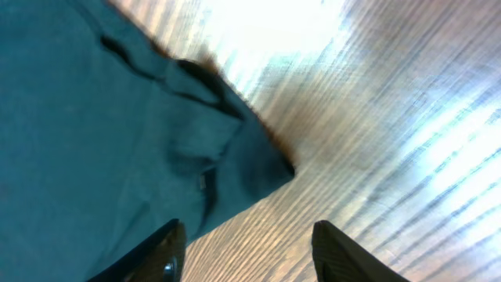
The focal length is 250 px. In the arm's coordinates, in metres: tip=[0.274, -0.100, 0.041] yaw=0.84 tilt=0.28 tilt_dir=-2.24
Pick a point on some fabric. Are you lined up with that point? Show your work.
Fabric: pixel (138, 150)
Where the gripper would land: (274, 165)
Gap right in the image ≈ -0.088 m
Gap up in the image ≈ -0.004 m
Image right, in the arm's axes = (cos(yaw), sin(yaw)) = (cos(0.84), sin(0.84)) = (0.667, 0.745)
Image up, in the arm's axes = (-sin(yaw), cos(yaw)) = (-0.745, 0.667)
Move = gap right × image right + gap up × image up = -0.088 × (0.667, 0.745) + (-0.004) × (-0.745, 0.667) = (-0.056, -0.068) m
Goal = tip + move = (0.274, -0.100) + (-0.056, -0.068) = (0.218, -0.168) m
Length of the move = √((-0.056)² + (-0.068)²) = 0.088 m
Lined up (within 0.02 m)? 0.088 ≥ 0.02, so no
